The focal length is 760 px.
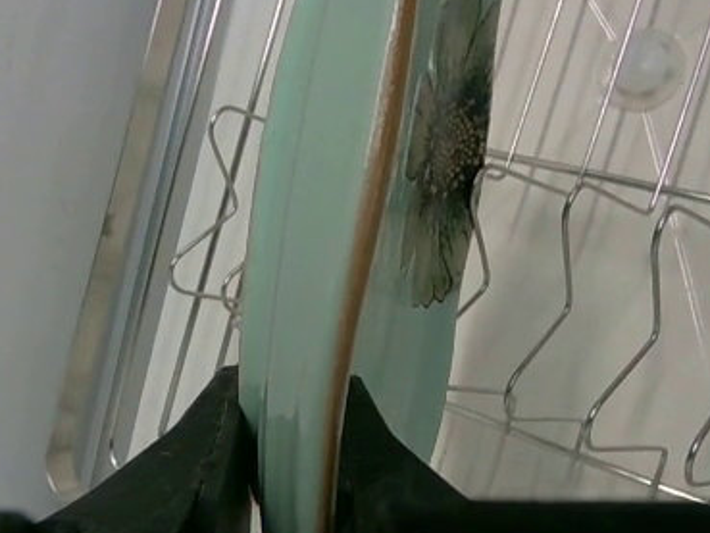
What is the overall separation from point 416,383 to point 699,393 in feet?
0.582

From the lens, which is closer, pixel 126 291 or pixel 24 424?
pixel 126 291

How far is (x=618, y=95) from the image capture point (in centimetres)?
34.0

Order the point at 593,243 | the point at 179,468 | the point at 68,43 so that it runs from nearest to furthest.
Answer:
the point at 179,468 → the point at 593,243 → the point at 68,43

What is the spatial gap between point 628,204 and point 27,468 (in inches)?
16.07

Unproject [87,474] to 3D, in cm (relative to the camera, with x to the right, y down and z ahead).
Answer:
(-11.3, 8.8, 31.1)

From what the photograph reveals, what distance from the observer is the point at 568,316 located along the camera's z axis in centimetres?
33.7

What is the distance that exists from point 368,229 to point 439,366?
103 millimetres

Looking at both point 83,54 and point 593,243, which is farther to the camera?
point 83,54

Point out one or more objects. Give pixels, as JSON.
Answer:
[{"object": "pale mint-green plate", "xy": [381, 204]}]

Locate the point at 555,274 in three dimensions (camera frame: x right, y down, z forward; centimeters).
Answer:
(9.0, 0.4, 34.2)

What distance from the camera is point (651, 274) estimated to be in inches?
12.75

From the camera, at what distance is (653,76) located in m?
0.334

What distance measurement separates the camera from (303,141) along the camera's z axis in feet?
0.342

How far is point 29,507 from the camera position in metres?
0.500

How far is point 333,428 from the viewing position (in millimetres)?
100

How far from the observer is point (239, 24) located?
45.0 cm
